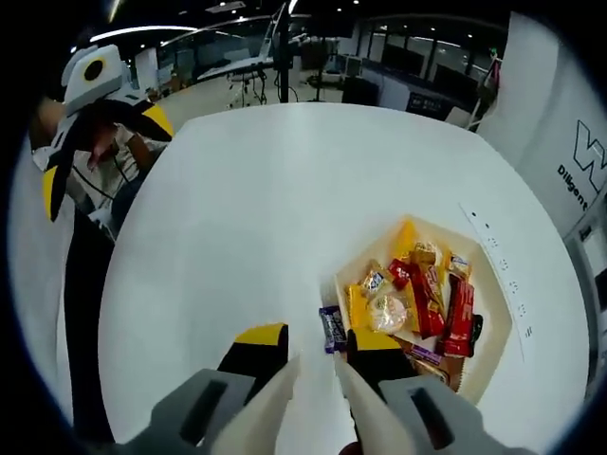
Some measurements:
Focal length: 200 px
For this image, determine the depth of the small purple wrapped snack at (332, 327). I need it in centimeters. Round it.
about 16 centimeters
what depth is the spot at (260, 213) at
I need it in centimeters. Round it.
about 24 centimeters
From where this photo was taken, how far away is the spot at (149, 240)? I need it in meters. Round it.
about 0.20 meters
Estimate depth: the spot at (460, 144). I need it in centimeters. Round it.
about 46 centimeters
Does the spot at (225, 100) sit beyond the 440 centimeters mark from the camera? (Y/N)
N
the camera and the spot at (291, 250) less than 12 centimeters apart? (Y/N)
N
